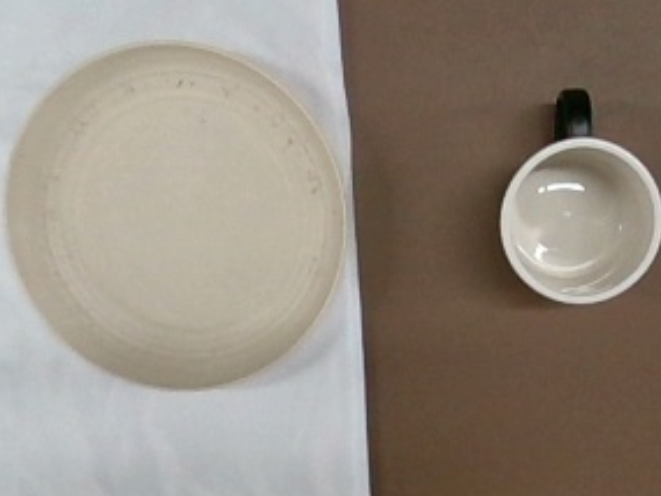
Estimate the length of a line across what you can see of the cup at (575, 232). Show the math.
Real size ≈ 10.1 cm
Edge pixels: (542, 292), (622, 148)
Apparent size = √((622 - 542)² + (292 - 148)²) = 165 px
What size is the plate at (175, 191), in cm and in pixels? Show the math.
Real size ≈ 22.4 cm
Edge pixels: (177, 45), (177, 388)
Apparent size = 388 - 45 = 343 px
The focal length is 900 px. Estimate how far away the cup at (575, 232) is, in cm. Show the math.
Distance = focal length · real size / apparent size = 900 · 10.1 / 165 = 55.1 cm
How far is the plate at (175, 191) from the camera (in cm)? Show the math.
Distance = focal length · real size / apparent size = 900 · 22.4 / 343 = 58.8 cm
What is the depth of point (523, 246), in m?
0.59
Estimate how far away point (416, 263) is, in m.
0.61
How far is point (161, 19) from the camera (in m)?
0.58
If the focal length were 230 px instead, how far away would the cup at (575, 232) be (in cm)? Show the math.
Distance = focal length · real size / apparent size = 230 · 10.1 / 165 = 14.1 cm
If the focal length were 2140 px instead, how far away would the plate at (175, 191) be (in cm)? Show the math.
Distance = focal length · real size / apparent size = 2140 · 22.4 / 343 = 139.8 cm
